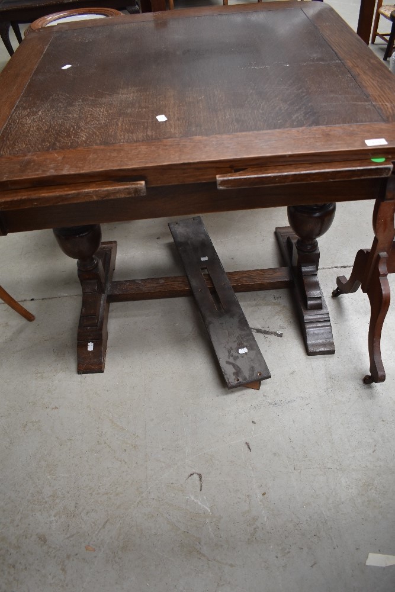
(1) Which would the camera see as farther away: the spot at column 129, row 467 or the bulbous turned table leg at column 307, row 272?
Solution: the bulbous turned table leg at column 307, row 272
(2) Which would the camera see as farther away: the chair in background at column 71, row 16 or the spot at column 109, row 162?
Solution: the chair in background at column 71, row 16
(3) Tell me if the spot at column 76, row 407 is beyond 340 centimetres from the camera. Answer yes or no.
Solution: no
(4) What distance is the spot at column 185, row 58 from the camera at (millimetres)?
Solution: 1828 millimetres
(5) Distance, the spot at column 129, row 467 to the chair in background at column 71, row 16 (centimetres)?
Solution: 182.3 centimetres
